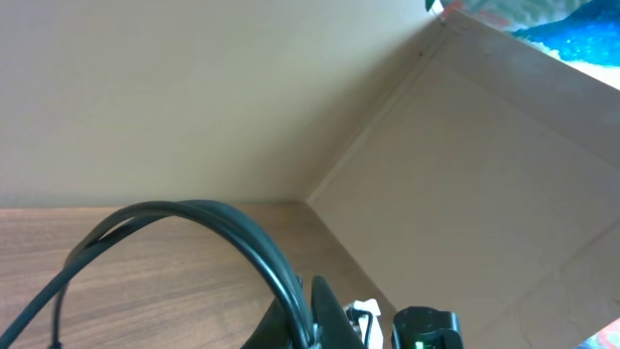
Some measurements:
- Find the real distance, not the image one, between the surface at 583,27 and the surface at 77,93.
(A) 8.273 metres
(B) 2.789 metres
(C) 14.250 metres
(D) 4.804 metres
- B
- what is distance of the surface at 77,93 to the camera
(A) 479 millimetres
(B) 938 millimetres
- A
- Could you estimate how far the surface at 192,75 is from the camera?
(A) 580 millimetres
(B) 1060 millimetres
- A
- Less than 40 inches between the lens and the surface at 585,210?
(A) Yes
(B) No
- A
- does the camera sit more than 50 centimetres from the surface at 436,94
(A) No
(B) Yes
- B
